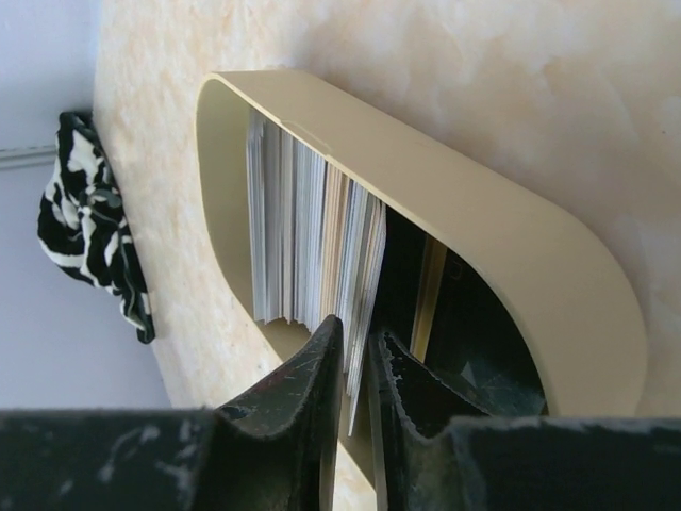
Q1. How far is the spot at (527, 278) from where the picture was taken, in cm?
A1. That's 8.6 centimeters.

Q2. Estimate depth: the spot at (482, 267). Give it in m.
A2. It's roughly 0.084 meters from the lens.

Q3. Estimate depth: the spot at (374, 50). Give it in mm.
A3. 159 millimeters or so.

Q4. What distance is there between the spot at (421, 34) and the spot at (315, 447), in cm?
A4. Around 12.1 centimeters, point to point.

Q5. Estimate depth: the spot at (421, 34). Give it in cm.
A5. Approximately 13.8 centimeters.

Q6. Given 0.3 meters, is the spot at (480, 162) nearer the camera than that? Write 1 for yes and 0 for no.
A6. 1

